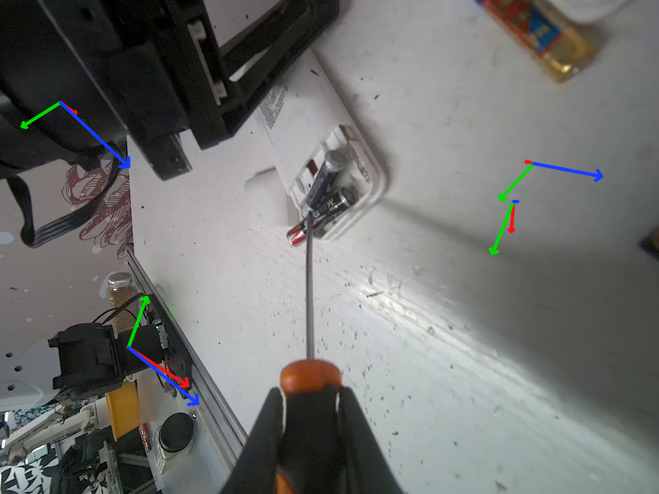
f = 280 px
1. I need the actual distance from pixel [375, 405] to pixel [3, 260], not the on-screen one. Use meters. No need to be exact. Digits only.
0.74
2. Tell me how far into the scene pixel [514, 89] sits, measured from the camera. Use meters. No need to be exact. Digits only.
0.09
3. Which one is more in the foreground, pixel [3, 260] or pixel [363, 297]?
pixel [363, 297]
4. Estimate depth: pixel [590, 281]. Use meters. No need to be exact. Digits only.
0.09
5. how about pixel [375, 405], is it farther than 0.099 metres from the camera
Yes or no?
Yes.
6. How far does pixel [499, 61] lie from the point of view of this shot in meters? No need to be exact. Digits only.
0.10
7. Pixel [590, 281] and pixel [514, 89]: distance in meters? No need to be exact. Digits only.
0.06
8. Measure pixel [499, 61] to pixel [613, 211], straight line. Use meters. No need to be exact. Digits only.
0.06
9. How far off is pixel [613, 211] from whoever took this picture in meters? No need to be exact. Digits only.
0.08
